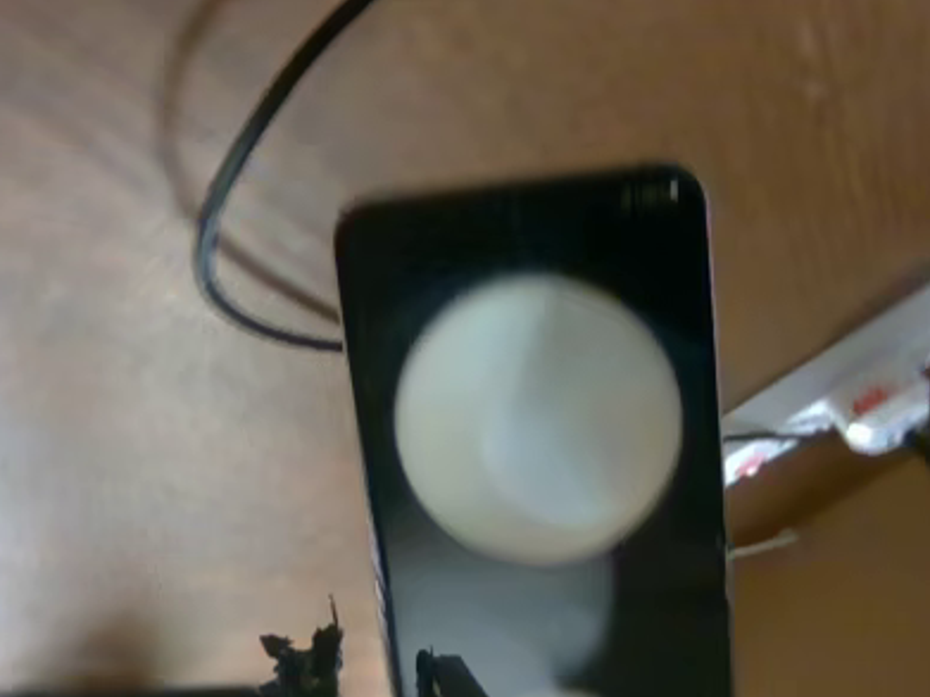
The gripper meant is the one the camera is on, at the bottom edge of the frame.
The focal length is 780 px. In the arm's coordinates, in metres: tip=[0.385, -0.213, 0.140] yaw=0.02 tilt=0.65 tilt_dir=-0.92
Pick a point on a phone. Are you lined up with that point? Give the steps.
Phone: at (526, 291)
Going straight down, the gripper lands at: (125, 65)
Gap right in the picture ≈ 0.057 m
Gap up in the picture ≈ -0.011 m
Picture right, in the arm's axes = (cos(yaw), sin(yaw)) = (cos(0.02), sin(0.02)) = (1.000, 0.020)
Picture up, in the arm's axes = (-sin(yaw), cos(yaw)) = (-0.020, 1.000)
Move = gap right · picture right + gap up · picture up = 0.057 · (1.000, 0.020) + (-0.011) · (-0.020, 1.000) = (0.057, -0.010) m
Target = tip + move = (0.385, -0.213) + (0.057, -0.010) = (0.442, -0.223) m
Length of the move = √(0.057² + (-0.010)²) = 0.058 m
Lined up (within 0.02 m)? 0.058 ≥ 0.02, so no
